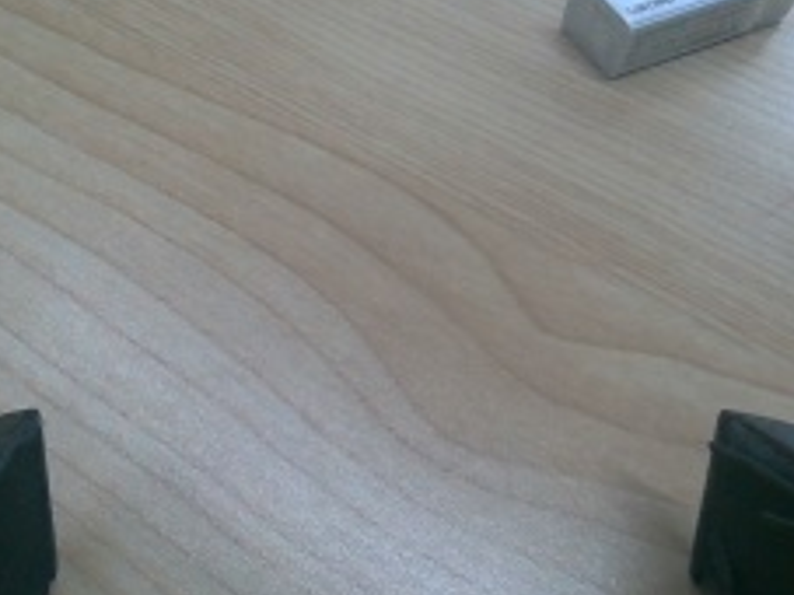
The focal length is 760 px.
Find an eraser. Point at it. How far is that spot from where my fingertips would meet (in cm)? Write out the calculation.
Where the fingertips would meet: pixel (365, 463), depth ~ 11.2 cm
Eraser: pixel (634, 26), depth ~ 13.4 cm
Ahead = object depth - fingertip depth = 13.4 - 11.2 = 2.2 cm
Right of the fingertips ~ 5.0 cm
Down from the fingertips ~ -7.6 cm
Straight-line distance = sqrt(ahead**2 + right**2 + down**2) = sqrt(2.2**2 + 5.0**2 + (-7.6)**2) = 9.4 cm
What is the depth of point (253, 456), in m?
0.107
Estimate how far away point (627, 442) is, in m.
0.108
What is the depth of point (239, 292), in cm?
12.1
